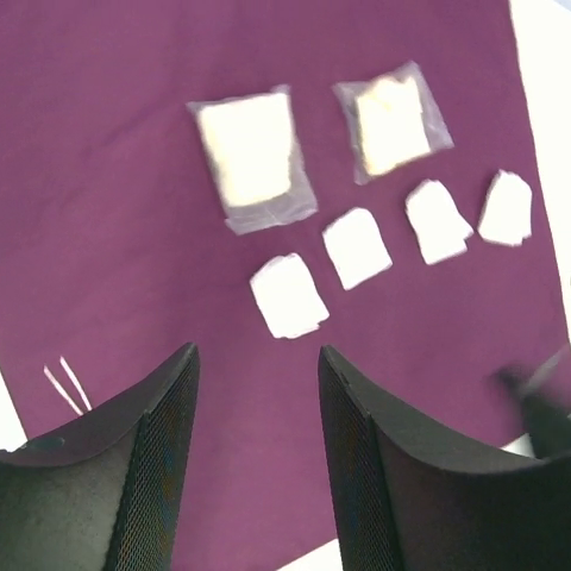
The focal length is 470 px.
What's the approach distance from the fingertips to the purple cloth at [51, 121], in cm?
Looks like 27.1 cm.
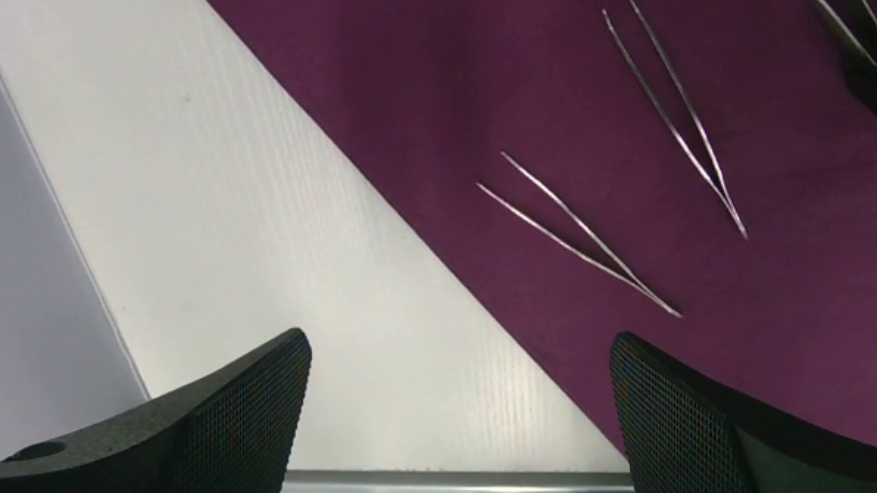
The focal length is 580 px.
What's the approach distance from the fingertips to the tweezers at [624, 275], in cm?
Looks like 6.8 cm.
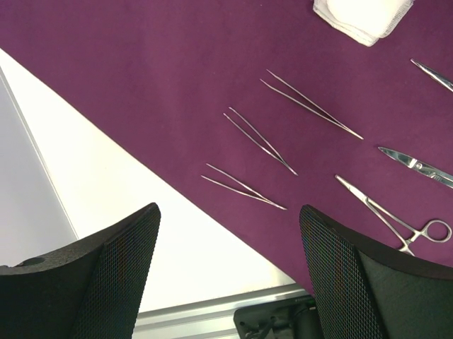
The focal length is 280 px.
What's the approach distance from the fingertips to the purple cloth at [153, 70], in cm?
Looks like 18.4 cm.
